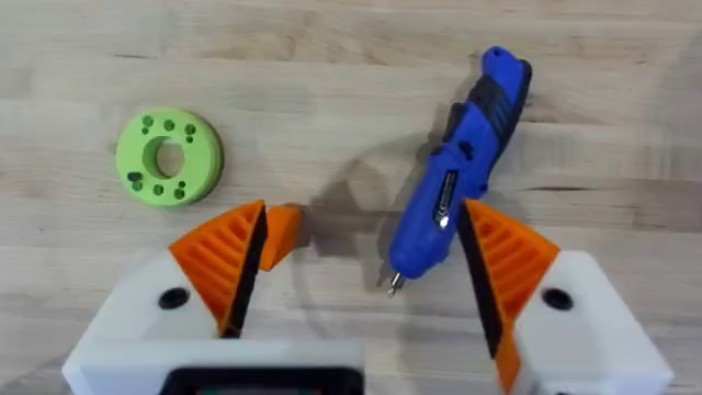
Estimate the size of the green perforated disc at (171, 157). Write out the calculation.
Physical size ≈ 9.0 cm
Endpoints: (116, 157), (222, 157)
Size in pixels = 222 - 116 = 106 px
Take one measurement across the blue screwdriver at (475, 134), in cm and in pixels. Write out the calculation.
Physical size ≈ 19.7 cm
Endpoints: (410, 277), (512, 55)
Size in pixels = sqrt((512 - 410)^2 + (277 - 55)^2) = 244 px
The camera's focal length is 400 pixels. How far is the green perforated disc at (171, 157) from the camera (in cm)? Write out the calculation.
Depth = focal length * physical size / size in pixels = 400 * 9.0 / 106 = 34.0 cm
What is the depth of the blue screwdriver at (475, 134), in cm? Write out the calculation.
Depth = focal length * physical size / size in pixels = 400 * 19.7 / 244 = 32.3 cm
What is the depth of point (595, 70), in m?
0.35
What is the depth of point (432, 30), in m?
0.36
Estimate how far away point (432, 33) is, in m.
0.36
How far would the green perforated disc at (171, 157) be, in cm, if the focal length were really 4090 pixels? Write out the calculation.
Depth = focal length * physical size / size in pixels = 4090 * 9.0 / 106 = 347.3 cm
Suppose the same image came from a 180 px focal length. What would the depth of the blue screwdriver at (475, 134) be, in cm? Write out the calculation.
Depth = focal length * physical size / size in pixels = 180 * 19.7 / 244 = 14.5 cm
